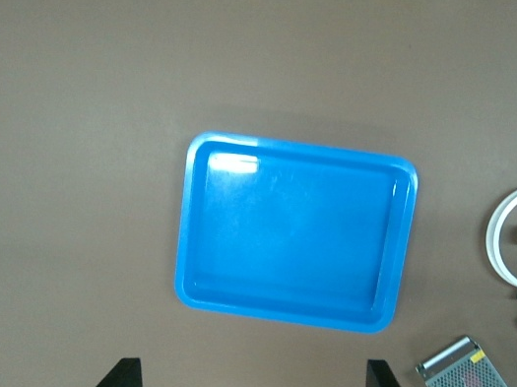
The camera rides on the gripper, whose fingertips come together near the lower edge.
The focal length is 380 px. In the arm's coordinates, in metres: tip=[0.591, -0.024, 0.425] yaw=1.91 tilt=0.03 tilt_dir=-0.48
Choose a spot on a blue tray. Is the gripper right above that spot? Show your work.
Blue tray: at (292, 234)
Where the gripper would land: (278, 246)
Offset right in the picture ≈ 0.022 m
Offset up in the picture ≈ 0.018 m
Picture right, in the arm's axes = (cos(yaw), sin(yaw)) = (cos(1.91), sin(1.91)) = (-0.333, 0.943)
Picture up, in the arm's axes = (-sin(yaw), cos(yaw)) = (-0.943, -0.333)
Move = offset right × picture right + offset up × picture up = 0.022 × (-0.333, 0.943) + 0.018 × (-0.943, -0.333) = (-0.024, 0.015) m
Target = tip + move = (0.591, -0.024) + (-0.024, 0.015) = (0.567, -0.009) m
Distance to move = √((-0.024)² + 0.015²) = 0.028 m
Lined up (within 0.02 m)? 0.028 ≥ 0.02, so no
